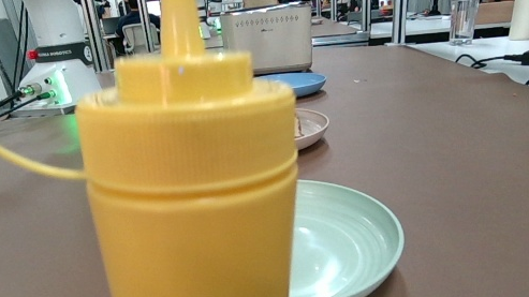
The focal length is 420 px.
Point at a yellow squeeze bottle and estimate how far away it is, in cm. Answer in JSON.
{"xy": [189, 148], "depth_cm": 7.9}
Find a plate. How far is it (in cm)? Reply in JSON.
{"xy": [349, 239], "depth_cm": 34.3}
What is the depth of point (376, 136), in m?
0.601
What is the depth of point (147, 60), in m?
0.082
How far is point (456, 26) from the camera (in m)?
1.482
